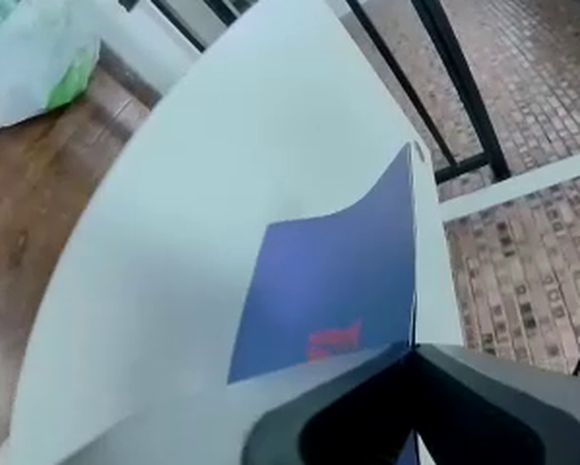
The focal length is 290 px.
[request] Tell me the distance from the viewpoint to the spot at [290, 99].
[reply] 0.350 m
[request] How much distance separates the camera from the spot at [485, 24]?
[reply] 1.887 m
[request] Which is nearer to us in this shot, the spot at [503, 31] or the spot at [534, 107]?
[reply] The spot at [534, 107]
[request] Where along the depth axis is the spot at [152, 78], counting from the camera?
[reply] 1.130 m
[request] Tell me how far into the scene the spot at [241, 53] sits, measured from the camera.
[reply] 0.304 m
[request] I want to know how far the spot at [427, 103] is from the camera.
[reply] 1.926 m
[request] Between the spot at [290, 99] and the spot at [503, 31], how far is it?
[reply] 2.665 m
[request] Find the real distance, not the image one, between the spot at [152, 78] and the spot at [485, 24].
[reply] 2.752 m
